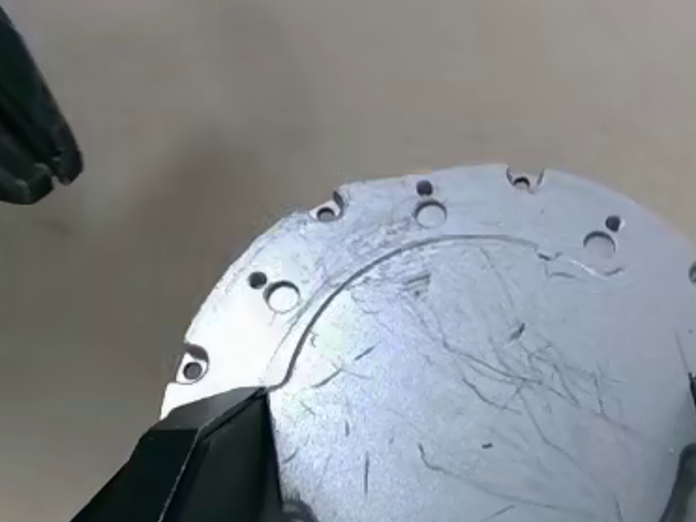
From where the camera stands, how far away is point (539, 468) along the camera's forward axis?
0.291ft

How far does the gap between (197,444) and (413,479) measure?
0.028 m

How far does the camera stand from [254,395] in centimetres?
9.4

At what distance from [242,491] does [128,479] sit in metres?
0.019

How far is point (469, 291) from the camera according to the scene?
101 mm

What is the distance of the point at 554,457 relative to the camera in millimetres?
89

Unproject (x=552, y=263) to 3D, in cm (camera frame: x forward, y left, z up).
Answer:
(10.2, -2.8, 0.0)

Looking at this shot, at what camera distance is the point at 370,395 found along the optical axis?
9.6 centimetres

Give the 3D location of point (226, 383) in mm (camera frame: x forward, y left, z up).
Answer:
(101, 16, -17)

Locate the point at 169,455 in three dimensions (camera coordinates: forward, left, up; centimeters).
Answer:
(7.4, 1.8, -2.0)

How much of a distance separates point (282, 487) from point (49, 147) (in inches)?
2.39

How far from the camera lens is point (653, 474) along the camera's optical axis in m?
0.088

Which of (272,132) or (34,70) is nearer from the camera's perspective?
(34,70)

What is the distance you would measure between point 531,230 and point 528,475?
3.5 centimetres

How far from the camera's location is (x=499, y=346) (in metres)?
0.097

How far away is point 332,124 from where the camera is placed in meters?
0.193

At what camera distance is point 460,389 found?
94 mm

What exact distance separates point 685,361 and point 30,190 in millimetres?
95
